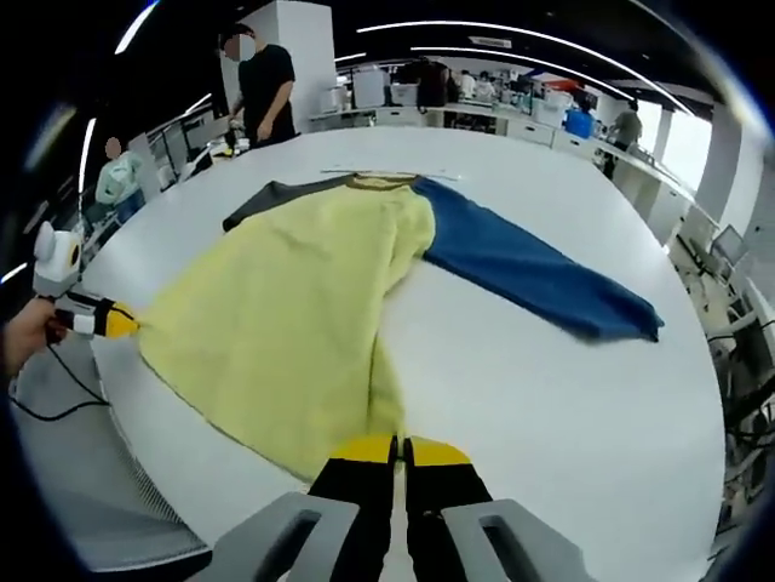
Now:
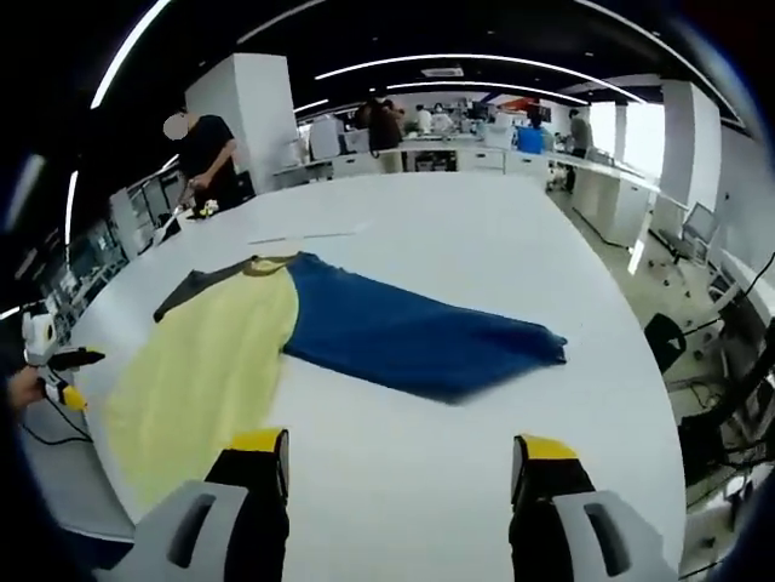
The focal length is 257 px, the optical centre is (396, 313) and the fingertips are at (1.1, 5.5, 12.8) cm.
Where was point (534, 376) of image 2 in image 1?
[636, 345]
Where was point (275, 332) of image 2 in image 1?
[411, 241]
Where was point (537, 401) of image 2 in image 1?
[646, 367]
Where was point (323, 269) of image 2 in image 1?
[452, 196]
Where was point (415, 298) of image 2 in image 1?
[544, 245]
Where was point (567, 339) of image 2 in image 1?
[663, 322]
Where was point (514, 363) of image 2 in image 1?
[625, 328]
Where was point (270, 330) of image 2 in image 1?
[405, 238]
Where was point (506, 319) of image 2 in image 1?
[623, 288]
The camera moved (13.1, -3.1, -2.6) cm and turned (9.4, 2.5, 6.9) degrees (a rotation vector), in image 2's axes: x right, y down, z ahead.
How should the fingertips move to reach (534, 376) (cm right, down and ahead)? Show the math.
Same point in image 1: (636, 345)
Lens distortion: too large to triangulate
Depth by eye ≈ 18.7 cm
Right of the camera ≈ 11.5 cm
Down from the camera ≈ 5.2 cm
From the fingertips = (right, down, depth) - fingertips = (11.5, 5.2, 18.7) - (1.1, 5.5, 12.8) = (10.4, -0.3, 5.9) cm
Between the fingers? no
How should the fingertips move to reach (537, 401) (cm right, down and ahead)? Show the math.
Same point in image 1: (646, 367)
Lens distortion: too large to triangulate
Depth by eye ≈ 17.1 cm
Right of the camera ≈ 11.0 cm
Down from the camera ≈ 6.9 cm
From the fingertips = (right, down, depth) - fingertips = (11.0, 6.9, 17.1) - (1.1, 5.5, 12.8) = (9.9, 1.4, 4.3) cm
Between the fingers? no
